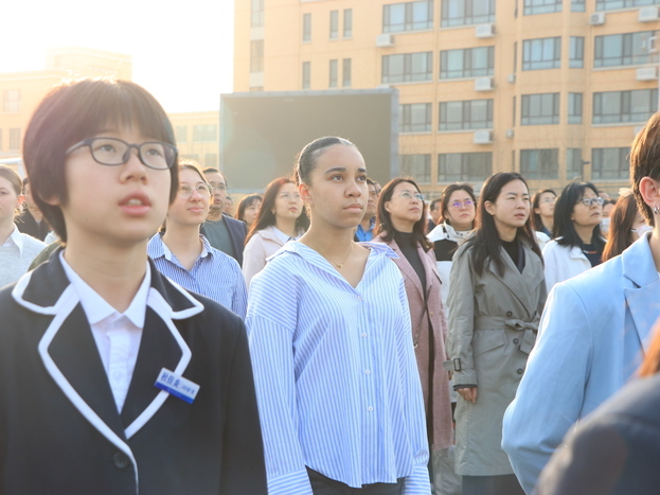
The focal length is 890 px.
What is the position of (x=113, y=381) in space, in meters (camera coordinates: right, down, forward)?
(-0.52, 0.32, 2.14)

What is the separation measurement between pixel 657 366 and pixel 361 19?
5609cm

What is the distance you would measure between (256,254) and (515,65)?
1831 inches

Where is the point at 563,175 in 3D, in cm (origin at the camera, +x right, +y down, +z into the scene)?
(1311, -405, 5007)

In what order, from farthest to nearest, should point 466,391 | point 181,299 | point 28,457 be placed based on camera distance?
point 466,391 → point 181,299 → point 28,457

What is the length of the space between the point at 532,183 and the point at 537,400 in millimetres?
49776

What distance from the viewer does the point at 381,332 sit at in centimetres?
393

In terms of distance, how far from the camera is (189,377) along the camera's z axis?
223cm

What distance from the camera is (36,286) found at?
2.18 m

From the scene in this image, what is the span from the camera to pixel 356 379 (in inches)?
149

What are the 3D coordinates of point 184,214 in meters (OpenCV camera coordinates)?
(-0.96, -0.22, 5.87)

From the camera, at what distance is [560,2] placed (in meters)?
49.7

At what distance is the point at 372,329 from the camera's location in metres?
3.91

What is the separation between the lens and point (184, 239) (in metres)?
5.86

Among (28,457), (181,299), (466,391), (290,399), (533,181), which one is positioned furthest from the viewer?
(533,181)

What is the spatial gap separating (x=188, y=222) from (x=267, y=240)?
6.40 feet

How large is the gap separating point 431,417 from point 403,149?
4832cm

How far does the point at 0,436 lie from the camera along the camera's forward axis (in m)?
2.02

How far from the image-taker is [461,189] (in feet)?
33.7

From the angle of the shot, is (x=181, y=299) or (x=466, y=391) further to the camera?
(x=466, y=391)

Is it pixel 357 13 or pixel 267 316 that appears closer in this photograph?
pixel 267 316

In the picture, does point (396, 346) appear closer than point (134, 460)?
No

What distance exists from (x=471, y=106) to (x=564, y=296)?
2032 inches
